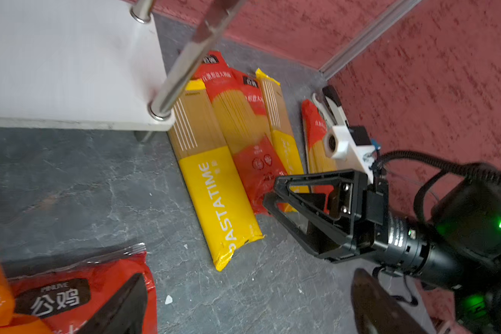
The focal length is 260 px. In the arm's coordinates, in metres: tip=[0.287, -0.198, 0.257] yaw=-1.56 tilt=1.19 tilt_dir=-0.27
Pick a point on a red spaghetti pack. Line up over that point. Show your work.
Red spaghetti pack: at (232, 88)
Going straight down, the gripper lands at: (104, 323)
Error right in the image: about 0.111 m
Error up in the image: about 0.347 m
Image right, in the arm's axes = (cos(yaw), sin(yaw)) = (cos(-1.56), sin(-1.56)) = (0.011, -1.000)
Image up, in the arm's axes = (-sin(yaw), cos(yaw)) = (1.000, 0.011)
Move = error right * image right + error up * image up = 0.111 * (0.011, -1.000) + 0.347 * (1.000, 0.011) = (0.348, -0.107) m
New position = tip + move = (0.287, -0.198) + (0.348, -0.107) = (0.635, -0.305) m
Distance to move = sqrt(0.348^2 + (-0.107)^2) = 0.364 m
Lined up before moving (within 0.02 m)? 0.364 >= 0.02, so no
